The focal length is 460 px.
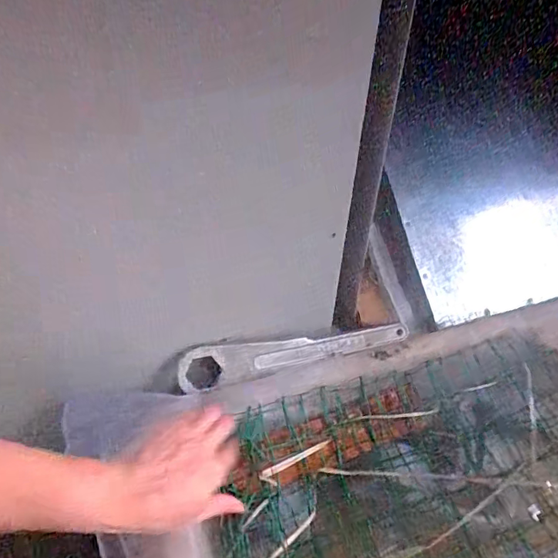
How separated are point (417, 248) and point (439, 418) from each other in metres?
0.250

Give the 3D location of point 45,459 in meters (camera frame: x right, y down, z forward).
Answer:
(-0.182, 0.141, 0.361)

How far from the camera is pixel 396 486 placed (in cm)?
57.7

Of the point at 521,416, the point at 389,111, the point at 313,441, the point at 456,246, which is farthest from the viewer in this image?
the point at 456,246

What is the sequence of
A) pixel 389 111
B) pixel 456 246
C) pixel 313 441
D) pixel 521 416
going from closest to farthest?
1. pixel 389 111
2. pixel 313 441
3. pixel 521 416
4. pixel 456 246

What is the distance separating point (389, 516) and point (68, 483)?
0.373 m

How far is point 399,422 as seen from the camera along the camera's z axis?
0.623 meters

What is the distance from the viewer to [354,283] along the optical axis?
2.218 feet

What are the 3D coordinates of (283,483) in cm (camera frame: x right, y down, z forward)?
(0.6, 23.9, 54.2)

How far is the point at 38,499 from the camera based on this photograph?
35.1 cm

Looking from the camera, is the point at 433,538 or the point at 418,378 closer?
the point at 433,538

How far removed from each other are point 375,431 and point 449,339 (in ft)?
0.622

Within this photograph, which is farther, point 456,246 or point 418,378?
point 456,246

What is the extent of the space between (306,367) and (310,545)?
0.217 m

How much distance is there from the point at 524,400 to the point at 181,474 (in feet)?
1.656

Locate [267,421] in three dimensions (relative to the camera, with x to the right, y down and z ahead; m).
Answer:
(-0.014, 0.178, 0.576)

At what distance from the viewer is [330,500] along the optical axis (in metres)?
0.547

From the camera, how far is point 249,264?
57.3 centimetres

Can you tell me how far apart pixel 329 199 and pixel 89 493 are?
15.08 inches

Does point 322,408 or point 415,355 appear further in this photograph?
point 415,355

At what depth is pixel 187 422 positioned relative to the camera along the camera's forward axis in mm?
431

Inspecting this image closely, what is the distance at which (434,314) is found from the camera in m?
0.704

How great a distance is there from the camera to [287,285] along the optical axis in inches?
24.53
